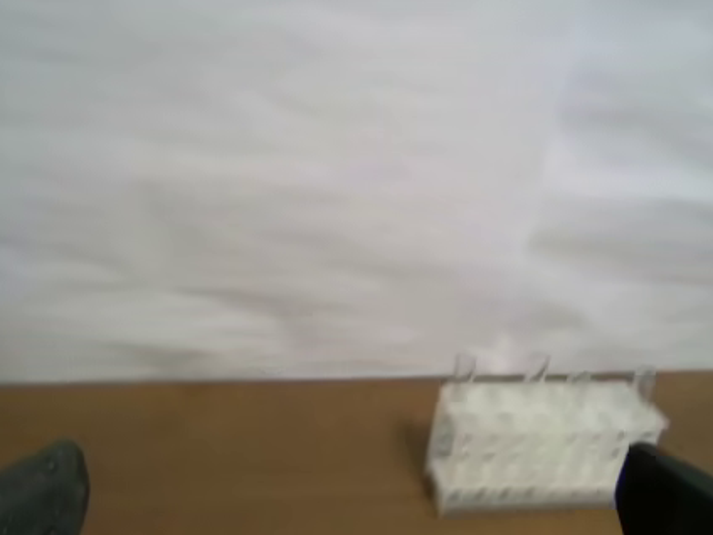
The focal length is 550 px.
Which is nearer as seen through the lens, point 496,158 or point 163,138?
point 163,138

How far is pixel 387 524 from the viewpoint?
0.44 meters

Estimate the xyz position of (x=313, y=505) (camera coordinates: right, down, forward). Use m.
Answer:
(-0.036, 0.197, 0.447)

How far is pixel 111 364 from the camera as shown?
1.840ft

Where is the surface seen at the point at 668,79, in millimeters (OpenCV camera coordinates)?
(297, -179, 523)

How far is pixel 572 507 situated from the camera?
471mm

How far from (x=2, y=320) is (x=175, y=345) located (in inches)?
6.50

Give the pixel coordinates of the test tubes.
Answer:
[463,370]

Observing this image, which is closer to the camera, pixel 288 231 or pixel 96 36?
pixel 96 36

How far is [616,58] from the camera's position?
50.6 centimetres

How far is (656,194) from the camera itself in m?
0.57

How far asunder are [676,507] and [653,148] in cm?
55.9

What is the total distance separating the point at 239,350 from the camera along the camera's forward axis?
1.894 ft

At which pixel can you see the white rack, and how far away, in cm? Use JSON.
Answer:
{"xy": [545, 443], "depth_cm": 43.2}

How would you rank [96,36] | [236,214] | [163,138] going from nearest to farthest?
1. [96,36]
2. [163,138]
3. [236,214]

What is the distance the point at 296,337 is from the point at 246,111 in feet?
0.78

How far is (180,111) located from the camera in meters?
0.47

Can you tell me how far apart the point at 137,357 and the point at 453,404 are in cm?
33.1

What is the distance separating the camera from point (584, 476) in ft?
1.50
